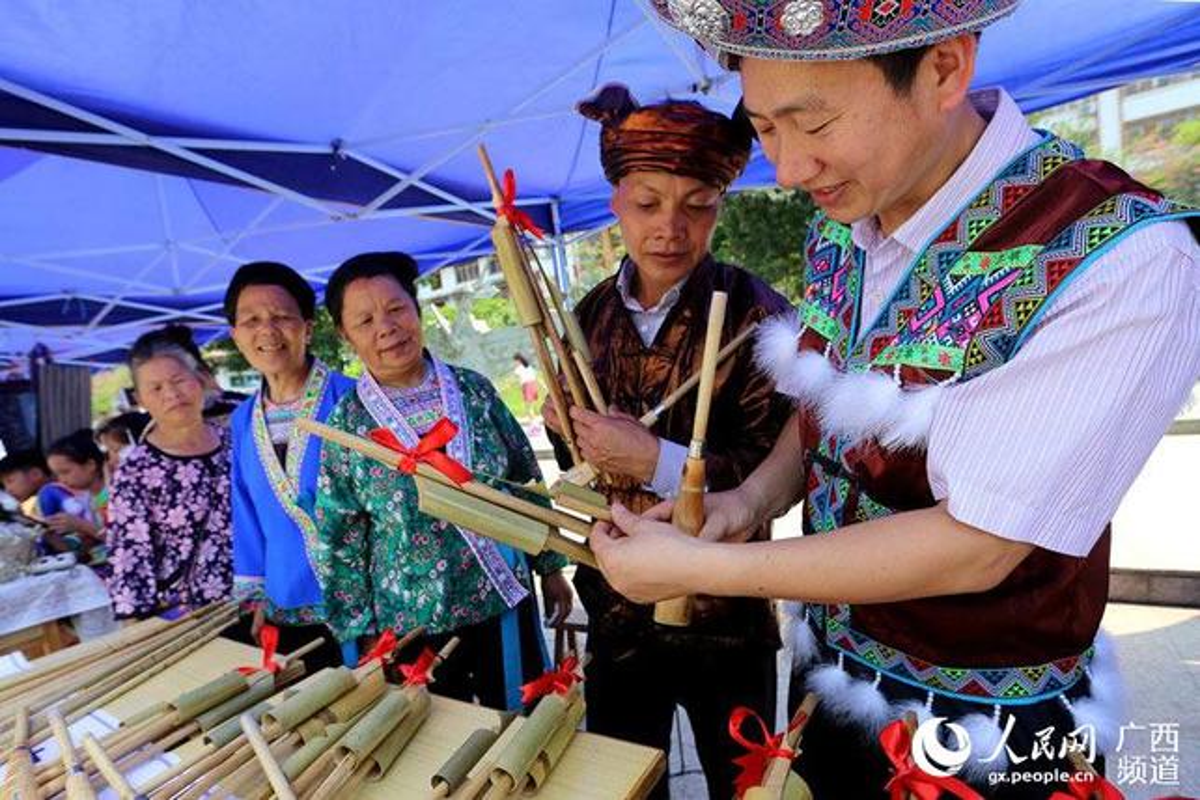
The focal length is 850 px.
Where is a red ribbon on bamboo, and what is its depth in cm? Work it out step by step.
Location: (426, 450)
Edge pixels: (368, 435), (473, 476)
Size in the image = sqrt((473 - 368)^2 + (476 - 435)^2) = 113 px
Actual size ≈ 14.7 cm
Distance = focal length * actual size / size in the image = 850 * 14.7 / 113 = 110.6 cm
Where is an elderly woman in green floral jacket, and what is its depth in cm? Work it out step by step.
Location: (387, 515)
Edge pixels: (357, 258), (480, 702)
Size in the image = sqrt((480 - 357)^2 + (702 - 258)^2) = 461 px
Actual size ≈ 101.8 cm
Distance = focal length * actual size / size in the image = 850 * 101.8 / 461 = 187.7 cm
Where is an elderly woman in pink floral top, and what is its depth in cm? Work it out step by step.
Location: (170, 491)
Edge pixels: (163, 610), (174, 327)
Size in the image = sqrt((174 - 163)^2 + (610 - 327)^2) = 283 px
Actual size ≈ 71.2 cm
Distance = focal length * actual size / size in the image = 850 * 71.2 / 283 = 213.9 cm
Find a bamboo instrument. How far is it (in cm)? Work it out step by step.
Location: (697, 459)
Edge pixels: (670, 623), (719, 291)
Size in the image = sqrt((719 - 670)^2 + (623 - 291)^2) = 336 px
Actual size ≈ 43.8 cm
Distance = focal length * actual size / size in the image = 850 * 43.8 / 336 = 110.8 cm
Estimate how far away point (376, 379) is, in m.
1.919
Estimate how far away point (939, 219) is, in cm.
100.4
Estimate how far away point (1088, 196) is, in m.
0.901
